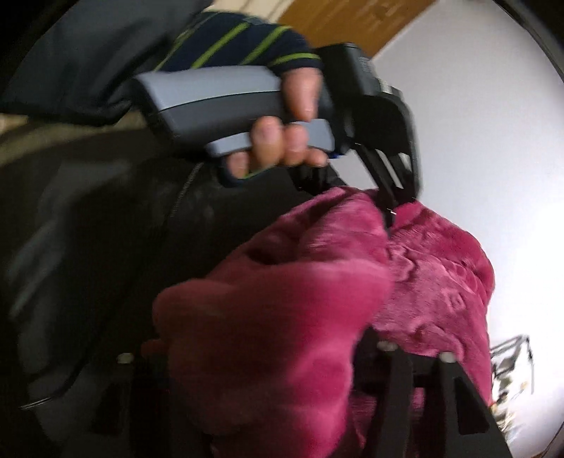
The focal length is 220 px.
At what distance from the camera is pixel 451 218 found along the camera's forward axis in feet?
3.342

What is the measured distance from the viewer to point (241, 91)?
0.316 feet

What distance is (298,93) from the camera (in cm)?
11.3

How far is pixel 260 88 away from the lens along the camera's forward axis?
10.5cm

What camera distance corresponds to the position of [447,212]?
1.031 m
